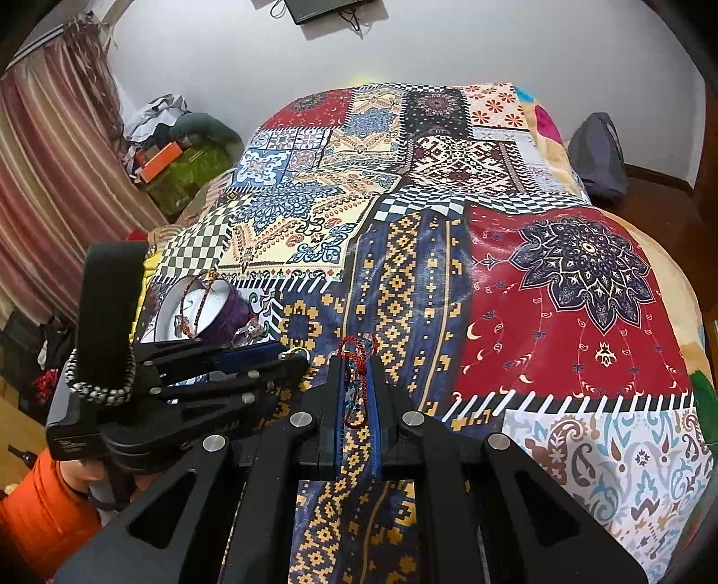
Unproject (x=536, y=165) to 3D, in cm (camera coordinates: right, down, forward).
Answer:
(32.5, -23.0, 36.1)

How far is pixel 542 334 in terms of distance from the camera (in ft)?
0.371

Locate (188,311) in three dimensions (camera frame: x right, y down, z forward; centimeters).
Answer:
(-16.0, 1.4, 24.1)

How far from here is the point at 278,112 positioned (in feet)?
2.075

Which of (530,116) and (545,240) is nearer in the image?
(545,240)

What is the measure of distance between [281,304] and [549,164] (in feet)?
1.647

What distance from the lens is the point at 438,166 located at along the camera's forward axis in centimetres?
42.0

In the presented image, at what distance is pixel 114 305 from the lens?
7.8cm

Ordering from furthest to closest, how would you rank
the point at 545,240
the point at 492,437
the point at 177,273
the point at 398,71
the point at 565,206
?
1. the point at 398,71
2. the point at 177,273
3. the point at 565,206
4. the point at 545,240
5. the point at 492,437

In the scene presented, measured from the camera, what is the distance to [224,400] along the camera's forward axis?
0.125m

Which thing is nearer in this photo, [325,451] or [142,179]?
[325,451]

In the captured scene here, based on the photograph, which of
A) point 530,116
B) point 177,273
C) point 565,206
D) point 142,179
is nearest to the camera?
point 565,206

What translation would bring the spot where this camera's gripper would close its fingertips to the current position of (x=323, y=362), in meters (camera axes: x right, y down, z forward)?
(-0.021, 0.012, 0.072)

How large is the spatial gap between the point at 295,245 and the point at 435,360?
0.524ft

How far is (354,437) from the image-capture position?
0.510ft

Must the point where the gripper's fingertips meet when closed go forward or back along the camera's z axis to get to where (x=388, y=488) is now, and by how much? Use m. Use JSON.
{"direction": "back", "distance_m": 0.020}

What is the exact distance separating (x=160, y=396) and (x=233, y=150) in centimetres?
189.9

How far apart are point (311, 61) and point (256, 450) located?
154.9 cm

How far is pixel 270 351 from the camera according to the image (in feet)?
0.677

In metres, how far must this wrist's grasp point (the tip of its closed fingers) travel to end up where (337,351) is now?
0.072

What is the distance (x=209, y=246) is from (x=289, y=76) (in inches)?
52.99

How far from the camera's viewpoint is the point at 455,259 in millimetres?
185

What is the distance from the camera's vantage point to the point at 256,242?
26.6cm

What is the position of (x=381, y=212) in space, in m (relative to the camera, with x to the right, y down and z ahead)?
(0.029, -0.078, 0.246)

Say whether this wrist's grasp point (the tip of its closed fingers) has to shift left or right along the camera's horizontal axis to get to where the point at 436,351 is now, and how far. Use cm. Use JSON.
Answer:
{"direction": "right", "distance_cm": 5.2}

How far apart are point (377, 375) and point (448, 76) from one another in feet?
4.628

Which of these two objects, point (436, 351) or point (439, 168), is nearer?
point (436, 351)
